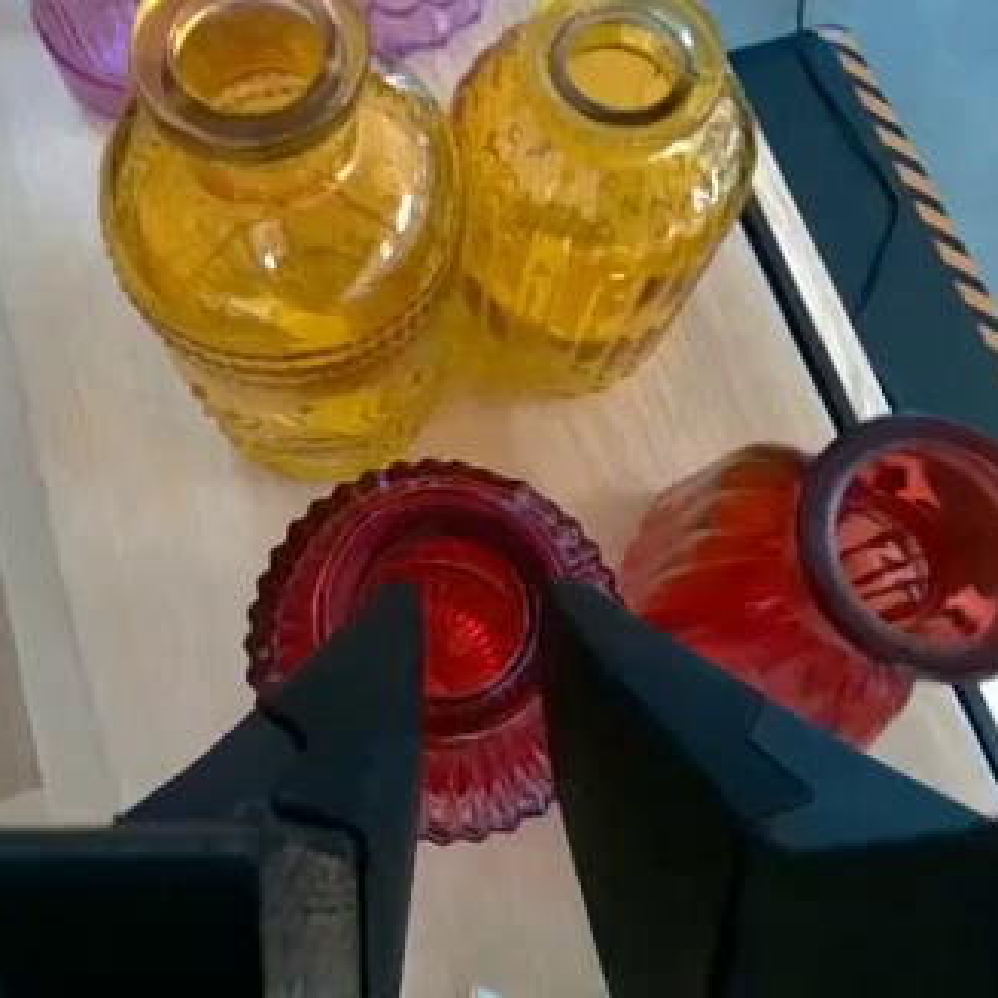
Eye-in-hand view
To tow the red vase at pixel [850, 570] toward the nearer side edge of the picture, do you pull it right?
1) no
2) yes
2)

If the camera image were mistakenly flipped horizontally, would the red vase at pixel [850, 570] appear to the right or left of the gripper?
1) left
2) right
1)

